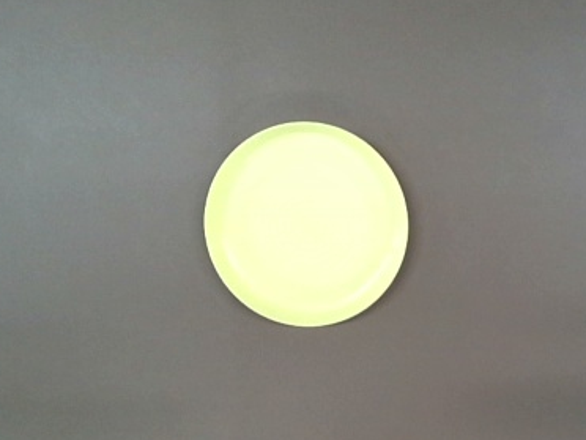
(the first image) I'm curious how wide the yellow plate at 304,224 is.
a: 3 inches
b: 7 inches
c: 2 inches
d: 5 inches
b

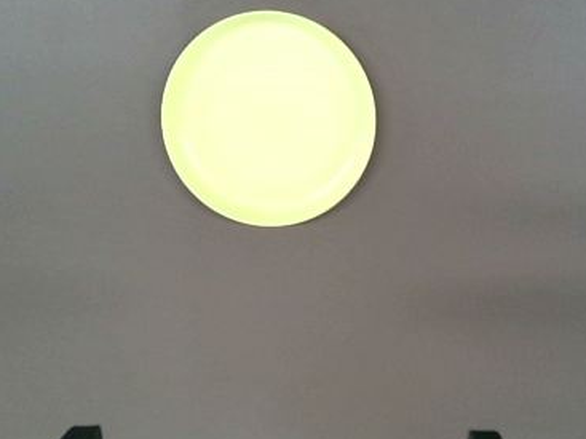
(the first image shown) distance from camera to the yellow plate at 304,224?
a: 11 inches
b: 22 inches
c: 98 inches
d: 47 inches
b

